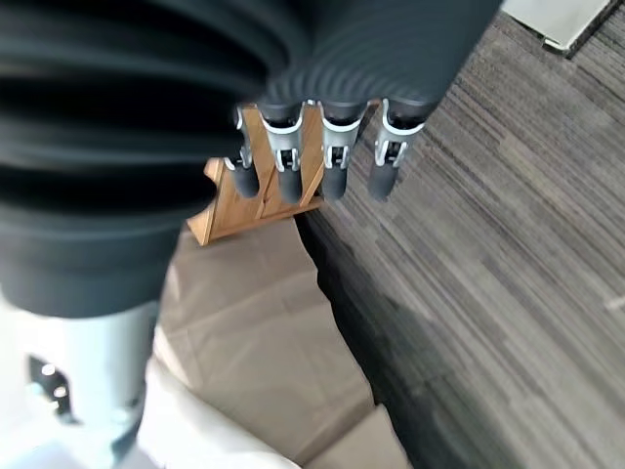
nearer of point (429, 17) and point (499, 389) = Point (429, 17).
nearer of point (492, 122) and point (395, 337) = Point (492, 122).
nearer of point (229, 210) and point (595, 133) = Point (595, 133).
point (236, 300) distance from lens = 27.4 inches.
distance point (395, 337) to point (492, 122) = 22.1 inches.
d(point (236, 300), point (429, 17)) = 26.6 inches.
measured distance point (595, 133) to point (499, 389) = 21.1 inches.
